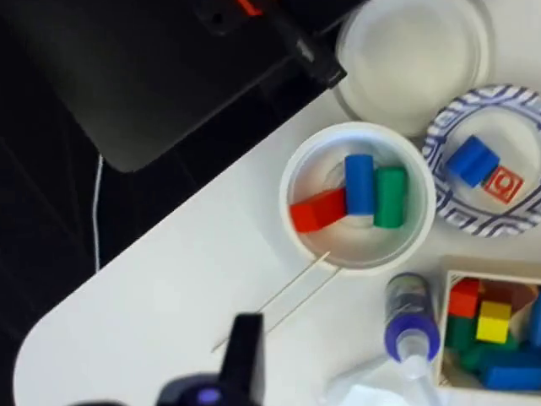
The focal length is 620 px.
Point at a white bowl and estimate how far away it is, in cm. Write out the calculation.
Location: (370, 249)
Edge pixels: (285, 170), (431, 223)
Size in the image = √((431 − 285)² + (223 − 170)²) = 155 px
Actual size ≈ 15.9 cm
Distance = focal length × actual size ÷ size in the image = 620 × 15.9 ÷ 155 = 63.6 cm
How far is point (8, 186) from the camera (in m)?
1.555
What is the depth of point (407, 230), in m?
0.658
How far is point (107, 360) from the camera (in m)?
0.767
